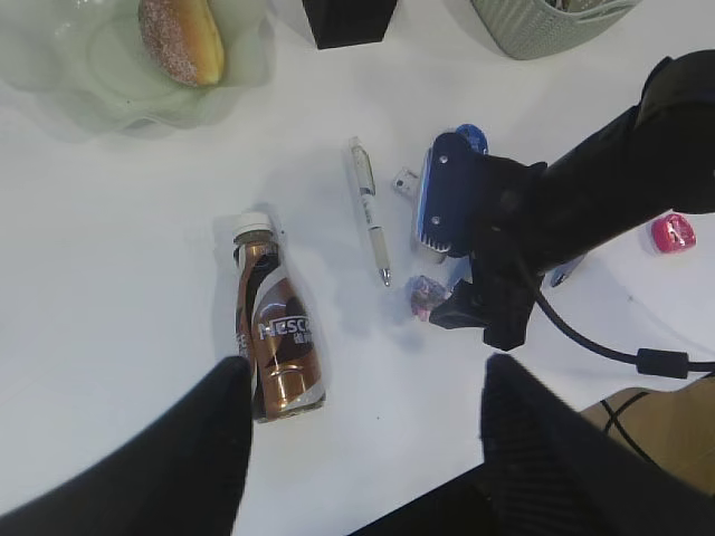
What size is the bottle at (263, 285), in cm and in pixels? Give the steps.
Physical span ≈ 16.6 cm
Edge pixels: (248, 212), (291, 415)
Span in the image = √((291 - 248)² + (415 - 212)²) = 208 px
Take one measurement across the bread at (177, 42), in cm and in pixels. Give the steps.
Physical span ≈ 6.5 cm
Edge pixels: (144, 42), (220, 42)
Span in the image = 220 - 144 = 76 px
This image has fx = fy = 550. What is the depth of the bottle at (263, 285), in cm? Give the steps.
Depth = focal length × physical span / span in the image = 550 × 16.6 / 208 = 43.9 cm
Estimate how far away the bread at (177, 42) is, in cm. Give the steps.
Depth = focal length × physical span / span in the image = 550 × 6.5 / 76 = 47.0 cm
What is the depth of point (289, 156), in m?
0.517
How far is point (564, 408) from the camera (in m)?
0.094
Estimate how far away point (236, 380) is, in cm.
10.4
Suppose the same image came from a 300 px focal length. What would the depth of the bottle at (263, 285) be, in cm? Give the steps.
Depth = focal length × physical span / span in the image = 300 × 16.6 / 208 = 23.9 cm
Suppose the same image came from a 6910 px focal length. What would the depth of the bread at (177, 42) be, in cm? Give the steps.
Depth = focal length × physical span / span in the image = 6910 × 6.5 / 76 = 591.0 cm
